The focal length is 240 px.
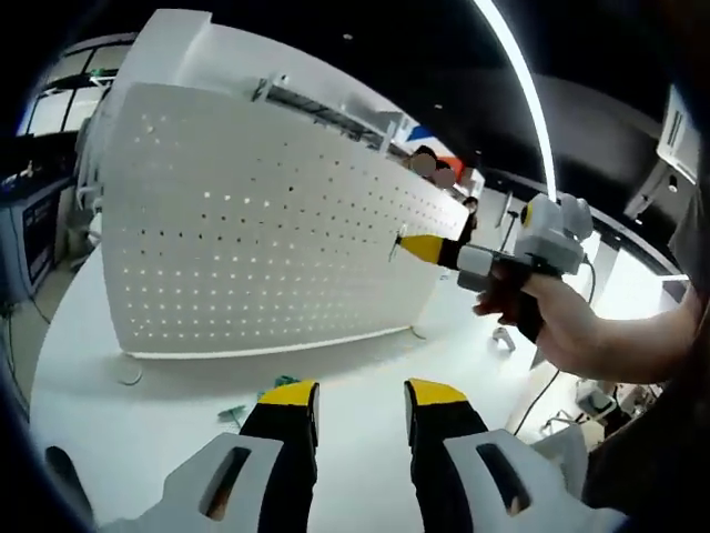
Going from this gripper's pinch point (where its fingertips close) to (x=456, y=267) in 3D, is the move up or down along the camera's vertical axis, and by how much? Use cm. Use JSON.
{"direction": "up", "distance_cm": 5.4}

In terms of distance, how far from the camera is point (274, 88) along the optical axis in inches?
61.58

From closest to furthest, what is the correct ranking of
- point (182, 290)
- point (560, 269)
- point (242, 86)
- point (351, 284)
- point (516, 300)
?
point (560, 269) → point (516, 300) → point (182, 290) → point (351, 284) → point (242, 86)

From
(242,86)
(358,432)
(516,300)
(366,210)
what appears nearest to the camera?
(516,300)

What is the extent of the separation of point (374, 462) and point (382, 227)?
0.380 metres

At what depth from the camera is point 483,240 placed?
15.584 feet

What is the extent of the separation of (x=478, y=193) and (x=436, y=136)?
1.976 metres

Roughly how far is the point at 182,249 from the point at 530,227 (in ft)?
1.217

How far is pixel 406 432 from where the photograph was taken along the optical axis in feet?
1.027

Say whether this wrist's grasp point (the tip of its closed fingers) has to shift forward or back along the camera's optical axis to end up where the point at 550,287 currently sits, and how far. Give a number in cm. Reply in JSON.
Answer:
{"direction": "forward", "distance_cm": 2.9}

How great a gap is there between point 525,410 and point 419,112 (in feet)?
12.386

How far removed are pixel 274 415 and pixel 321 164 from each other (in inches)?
11.42

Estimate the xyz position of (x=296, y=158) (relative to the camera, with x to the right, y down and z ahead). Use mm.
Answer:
(-78, -141, 263)

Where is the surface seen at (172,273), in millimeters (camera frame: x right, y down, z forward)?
(-235, 3, 228)

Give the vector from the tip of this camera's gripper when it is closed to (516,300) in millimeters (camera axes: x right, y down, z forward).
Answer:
(167, -20, 81)

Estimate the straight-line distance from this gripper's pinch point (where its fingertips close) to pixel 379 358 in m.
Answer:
0.394

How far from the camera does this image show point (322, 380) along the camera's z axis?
1.231 feet

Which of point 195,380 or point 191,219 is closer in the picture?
point 191,219

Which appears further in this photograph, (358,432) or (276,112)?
(358,432)

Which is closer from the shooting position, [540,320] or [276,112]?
[540,320]

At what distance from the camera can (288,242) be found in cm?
31.6

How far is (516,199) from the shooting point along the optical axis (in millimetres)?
4571

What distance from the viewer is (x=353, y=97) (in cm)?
248.1

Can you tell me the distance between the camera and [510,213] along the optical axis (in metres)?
1.947

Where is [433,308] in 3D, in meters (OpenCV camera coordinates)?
(0.289, 0.144, 0.882)

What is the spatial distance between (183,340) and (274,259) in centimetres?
19.5

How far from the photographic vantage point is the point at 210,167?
20.5 centimetres
